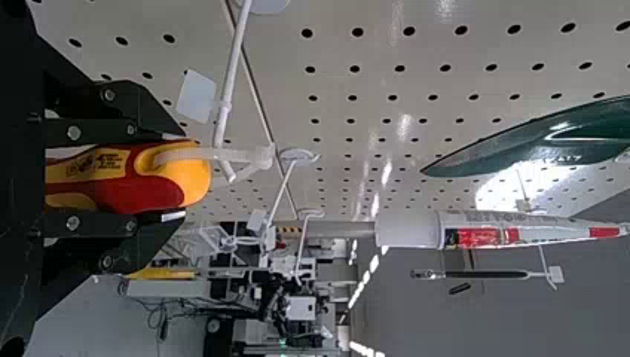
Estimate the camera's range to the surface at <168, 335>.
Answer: About 260.1 centimeters.
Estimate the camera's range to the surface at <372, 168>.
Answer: About 34.3 centimeters.
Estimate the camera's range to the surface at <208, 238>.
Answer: About 27.4 centimeters.
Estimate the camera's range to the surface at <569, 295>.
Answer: About 200.1 centimeters.
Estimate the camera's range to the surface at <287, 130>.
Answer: About 27.9 centimeters.
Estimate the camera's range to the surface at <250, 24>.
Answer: About 18.3 centimeters.
